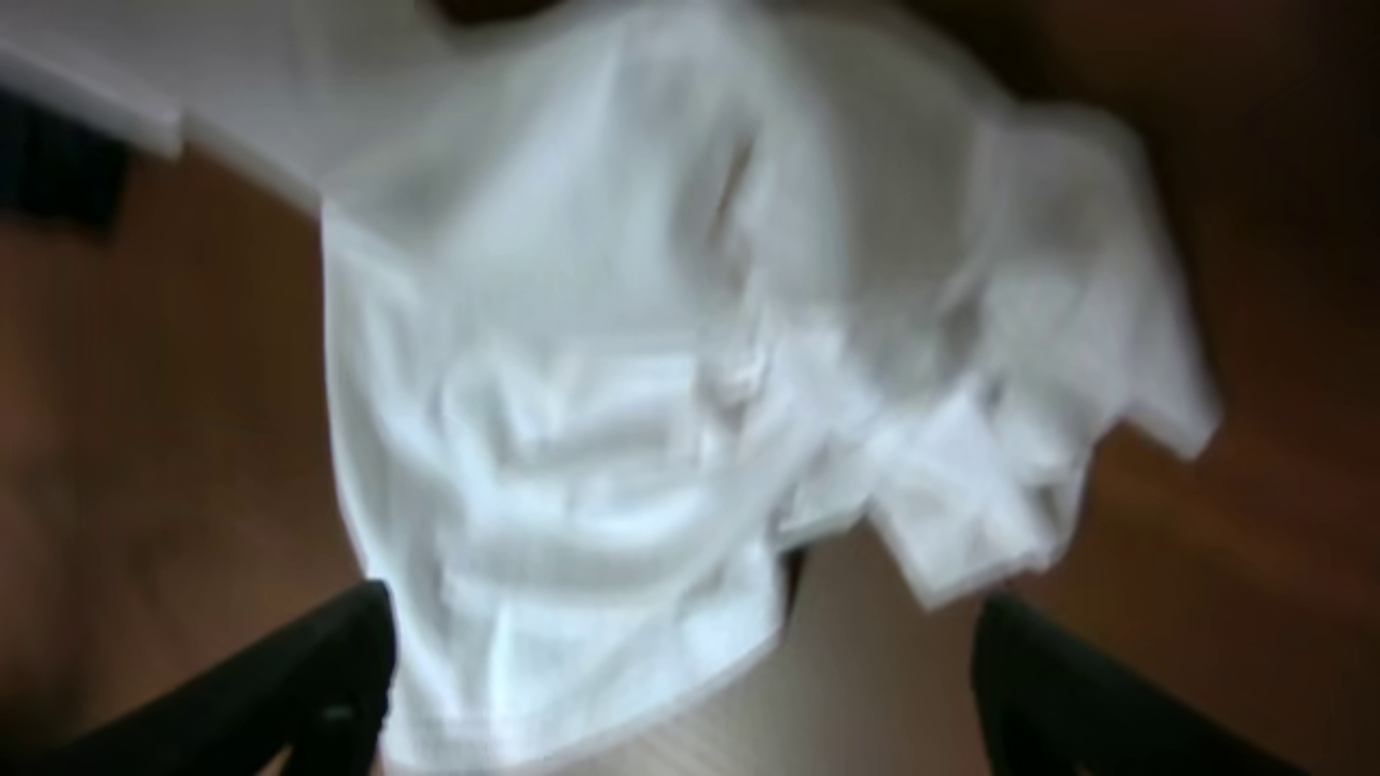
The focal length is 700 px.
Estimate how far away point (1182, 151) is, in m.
0.232
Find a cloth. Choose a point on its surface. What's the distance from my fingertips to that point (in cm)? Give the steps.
Where the fingertips would meet: pixel (682, 641), depth ≈ 9.5 cm
Cloth: pixel (755, 298), depth ≈ 27.0 cm
Forward = object depth − fingertip depth = 27.0 − 9.5 = 17.5 cm
Right of the fingertips ≈ 2.8 cm
Down from the fingertips ≈ -6.8 cm
Distance = √(forward² + right² + down²) = √(17.5² + 2.8² + (-6.8)²) = 19.0 cm
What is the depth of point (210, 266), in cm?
34.6
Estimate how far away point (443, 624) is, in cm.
31.0
